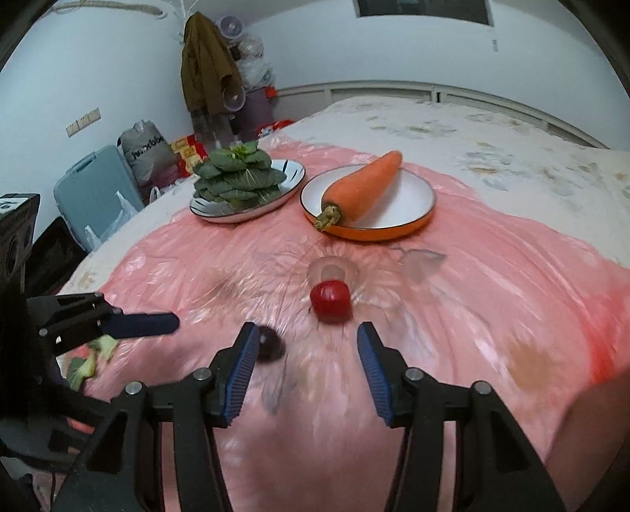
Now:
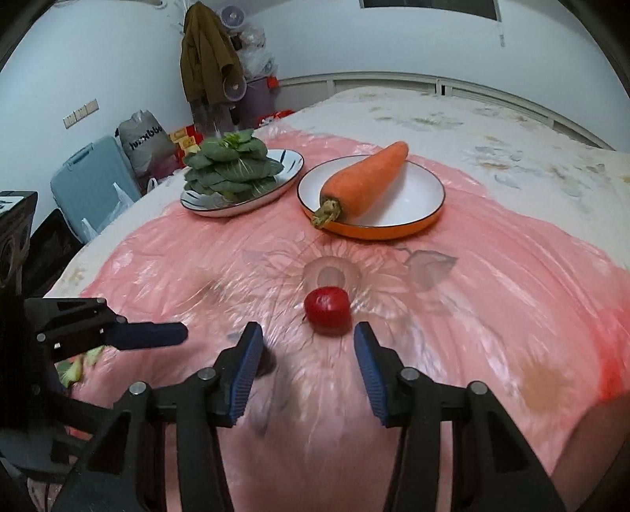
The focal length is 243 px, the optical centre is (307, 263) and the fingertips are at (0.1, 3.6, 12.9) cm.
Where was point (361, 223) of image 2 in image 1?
[359, 226]
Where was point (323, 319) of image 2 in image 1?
[327, 308]
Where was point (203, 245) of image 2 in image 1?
[214, 248]
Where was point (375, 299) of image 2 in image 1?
[372, 292]
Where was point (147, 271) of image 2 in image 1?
[161, 272]
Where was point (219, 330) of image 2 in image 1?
[233, 322]
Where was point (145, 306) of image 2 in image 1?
[160, 303]
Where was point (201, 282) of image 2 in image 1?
[214, 281]
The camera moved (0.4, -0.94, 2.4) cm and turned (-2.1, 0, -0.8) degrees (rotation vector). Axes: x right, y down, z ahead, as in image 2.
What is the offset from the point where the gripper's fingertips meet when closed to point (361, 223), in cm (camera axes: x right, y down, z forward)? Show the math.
Same point in image 1: (359, 226)
Lens distortion: small
Corrected for the turn = (359, 226) rotated by (2.1, 0, 0.8) degrees = (360, 218)
Parallax in y = 218 − 223 = -5 px, too small to triangulate
Depth ≈ 22.6 cm
Right of the camera = (x − centre x) × depth / focal length = (361 − 307) × 22.6 / 243 = 5.0 cm
Down from the camera = (y − centre y) × depth / focal length = (223 − 263) × 22.6 / 243 = -3.7 cm
Offset = (right, down, depth) − fingertips = (5.0, -3.7, 22.6) − (0.1, 3.6, 12.9) = (4.9, -7.3, 9.7) cm
Between the fingers? no
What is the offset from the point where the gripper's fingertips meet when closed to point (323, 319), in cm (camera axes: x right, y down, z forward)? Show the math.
Same point in image 1: (327, 308)
Lens distortion: small
Corrected for the turn = (327, 308) rotated by (2.1, 0, 0.8) degrees = (326, 299)
Parallax in y = 299 − 319 = -20 px
Pixels from centre = 299 − 263 = 36 px
Depth = (focal length × move down − pixels from centre × move ahead) / parallax = (243 × (-0.94) − 36 × 2.4) / (-20) = (-228.42 − 86.4) / (-20) = -314.82 / (-20) = 15.7 cm
Right of the camera = (x − centre x) × depth / focal length = (323 − 307) × 15.7 / 243 = 1.0 cm
Down from the camera = (y − centre y) × depth / focal length = (319 − 263) × 15.7 / 243 = 3.6 cm
Offset = (right, down, depth) − fingertips = (1.0, 3.6, 15.7) − (0.1, 3.6, 12.9) = (0.9, 0.0, 2.8) cm
Between the fingers? no
